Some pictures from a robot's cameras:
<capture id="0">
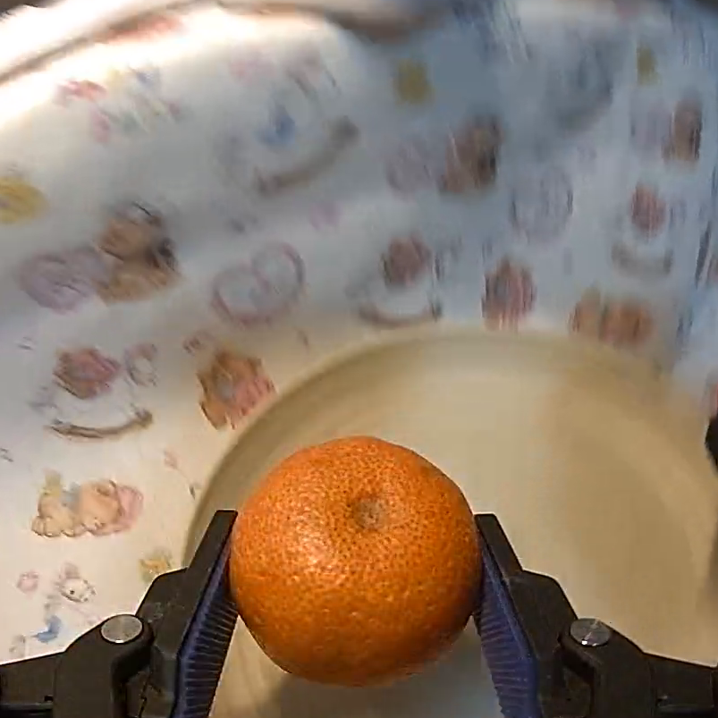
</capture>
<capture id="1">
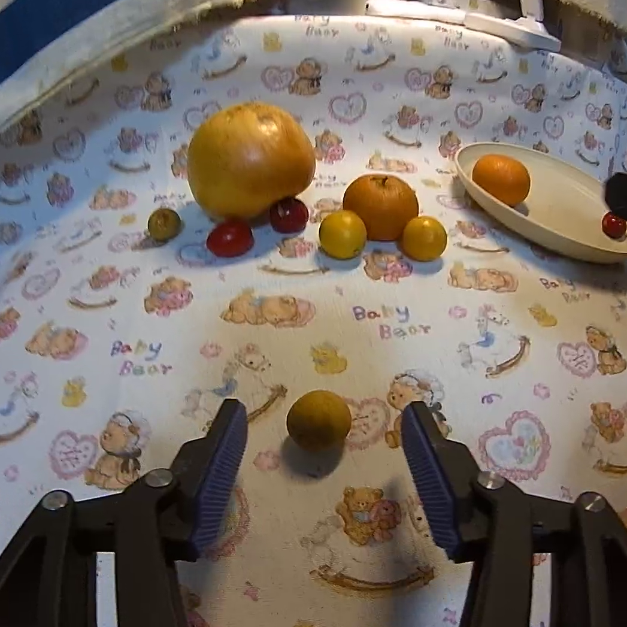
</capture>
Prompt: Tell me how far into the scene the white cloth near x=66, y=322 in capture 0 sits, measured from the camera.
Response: About 6.6 inches

